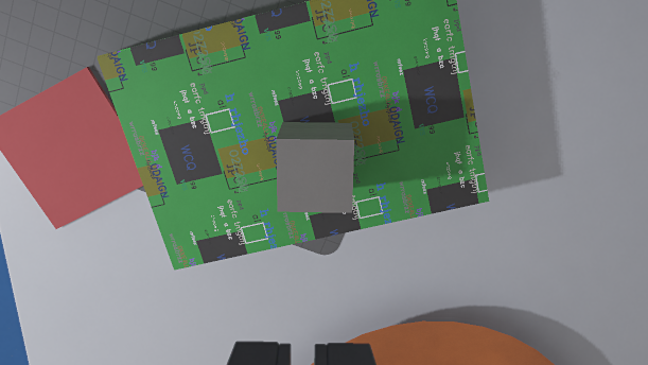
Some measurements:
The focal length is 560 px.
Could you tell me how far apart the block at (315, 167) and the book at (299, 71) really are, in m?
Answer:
0.061 m.
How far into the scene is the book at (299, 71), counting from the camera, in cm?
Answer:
32.0 cm.
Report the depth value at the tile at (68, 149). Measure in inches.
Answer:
14.4 in.
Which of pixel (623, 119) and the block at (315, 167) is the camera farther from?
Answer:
Pixel (623, 119).
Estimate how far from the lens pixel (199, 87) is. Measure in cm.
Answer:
32.4 cm.
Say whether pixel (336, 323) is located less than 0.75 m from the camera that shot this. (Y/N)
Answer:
Y.
